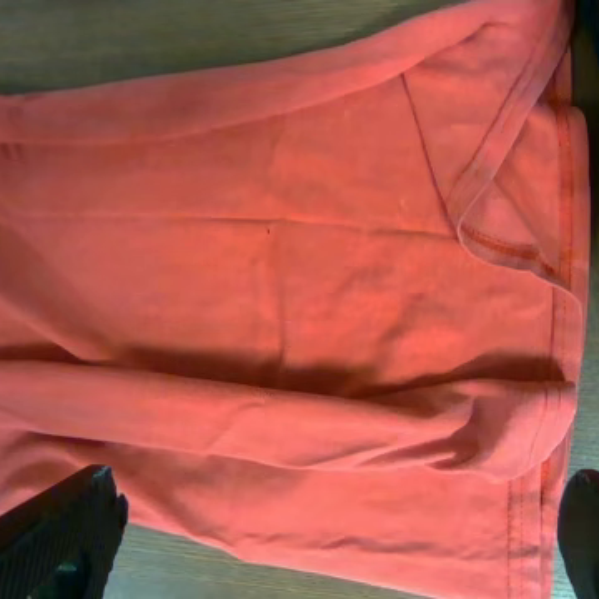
The side of the gripper that the T-shirt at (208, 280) is on is the left.
